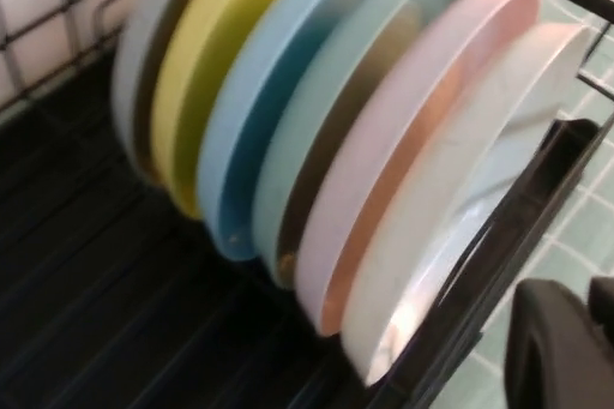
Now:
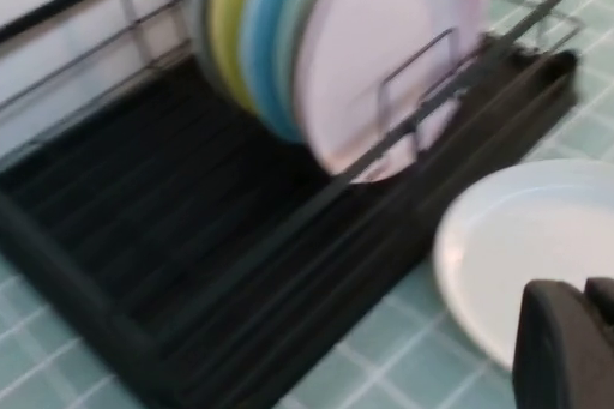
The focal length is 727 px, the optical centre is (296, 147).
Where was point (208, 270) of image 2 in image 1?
out of view
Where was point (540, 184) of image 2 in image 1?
hidden
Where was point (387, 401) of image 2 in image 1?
out of view
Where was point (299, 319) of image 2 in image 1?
out of view
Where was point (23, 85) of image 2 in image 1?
out of view
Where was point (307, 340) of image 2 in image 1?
out of view
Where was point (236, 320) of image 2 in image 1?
out of view
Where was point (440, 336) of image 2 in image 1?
out of view
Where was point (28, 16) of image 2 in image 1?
out of view
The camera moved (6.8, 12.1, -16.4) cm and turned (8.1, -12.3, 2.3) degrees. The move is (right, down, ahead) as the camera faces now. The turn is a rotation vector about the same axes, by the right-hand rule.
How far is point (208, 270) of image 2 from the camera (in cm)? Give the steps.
In image 1: out of view, so can't triangulate
Estimated depth ≈ 50.2 cm
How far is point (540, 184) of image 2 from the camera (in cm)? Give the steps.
In image 1: hidden, so can't triangulate
Estimated depth ≈ 53.1 cm
